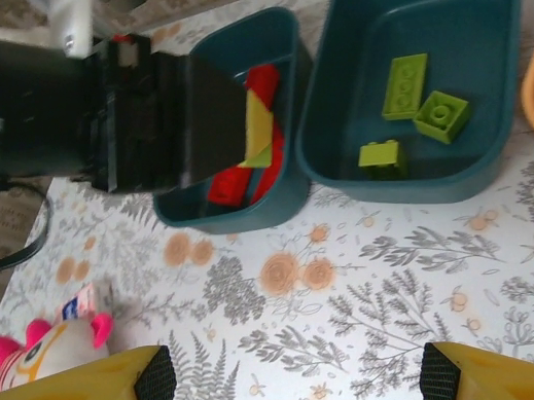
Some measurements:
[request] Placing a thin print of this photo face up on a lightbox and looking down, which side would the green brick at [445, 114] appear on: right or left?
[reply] right
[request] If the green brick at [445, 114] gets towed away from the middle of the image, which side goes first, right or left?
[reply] right
